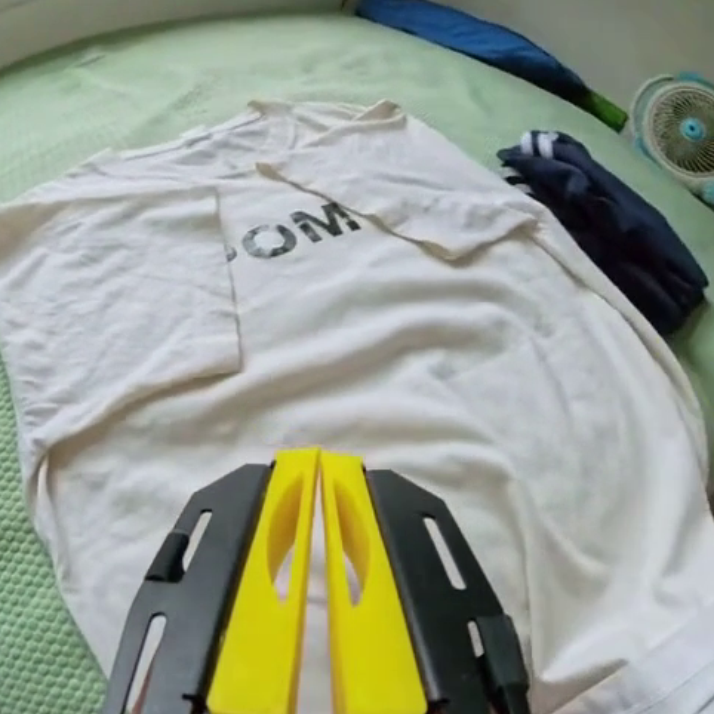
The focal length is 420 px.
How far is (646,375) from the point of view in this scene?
0.35 meters

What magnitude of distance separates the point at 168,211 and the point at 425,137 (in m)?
0.34

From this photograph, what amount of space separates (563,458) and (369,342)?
0.17 metres

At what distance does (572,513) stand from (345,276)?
0.25 m

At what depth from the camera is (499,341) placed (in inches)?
13.38

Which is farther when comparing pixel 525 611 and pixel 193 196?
pixel 193 196

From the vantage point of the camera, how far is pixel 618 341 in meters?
0.37

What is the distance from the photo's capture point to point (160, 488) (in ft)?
0.75

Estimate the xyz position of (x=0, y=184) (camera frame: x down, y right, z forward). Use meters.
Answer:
(-0.265, -0.442, 0.411)

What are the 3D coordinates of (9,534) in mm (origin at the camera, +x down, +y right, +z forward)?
(97, -223, 191)

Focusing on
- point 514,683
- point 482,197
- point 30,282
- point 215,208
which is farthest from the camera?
point 482,197

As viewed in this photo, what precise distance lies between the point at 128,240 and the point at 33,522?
0.841 feet

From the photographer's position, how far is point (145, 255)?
34.2 centimetres

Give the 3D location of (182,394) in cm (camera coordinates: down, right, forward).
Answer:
(2.1, -11.6, 26.5)

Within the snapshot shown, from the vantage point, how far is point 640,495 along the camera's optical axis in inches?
11.06

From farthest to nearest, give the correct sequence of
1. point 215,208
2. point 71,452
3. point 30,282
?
point 215,208 > point 30,282 > point 71,452

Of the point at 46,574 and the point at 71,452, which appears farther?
the point at 71,452

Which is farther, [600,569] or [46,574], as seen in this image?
[600,569]

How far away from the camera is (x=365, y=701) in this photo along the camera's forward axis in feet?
0.17

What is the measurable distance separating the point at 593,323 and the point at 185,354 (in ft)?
1.17

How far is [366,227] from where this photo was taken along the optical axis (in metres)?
0.40

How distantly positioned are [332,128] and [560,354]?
0.40m

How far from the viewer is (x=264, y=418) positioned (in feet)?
0.88
